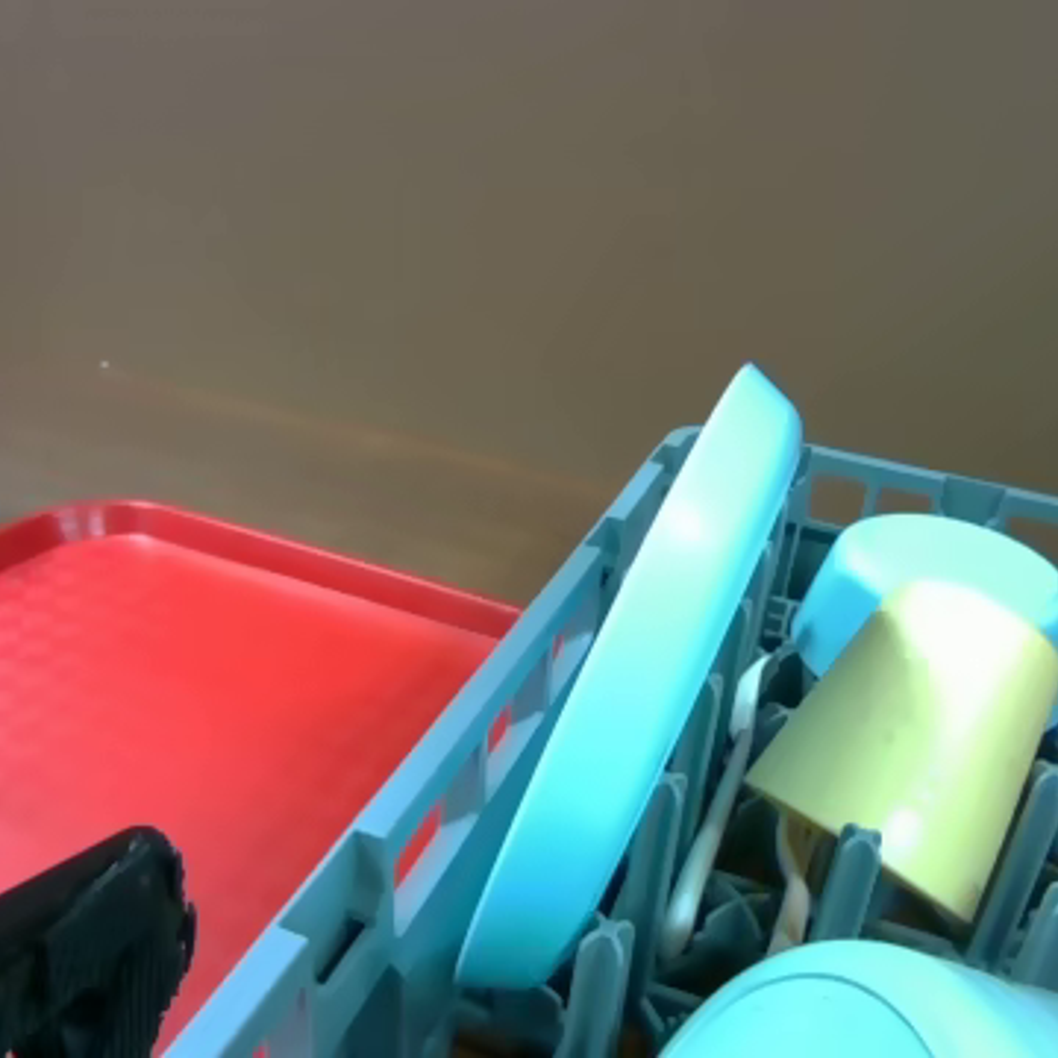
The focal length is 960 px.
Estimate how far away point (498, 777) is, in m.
0.281
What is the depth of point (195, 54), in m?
0.631
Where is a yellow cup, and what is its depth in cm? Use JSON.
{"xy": [897, 759], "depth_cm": 26.0}
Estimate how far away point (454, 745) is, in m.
0.244
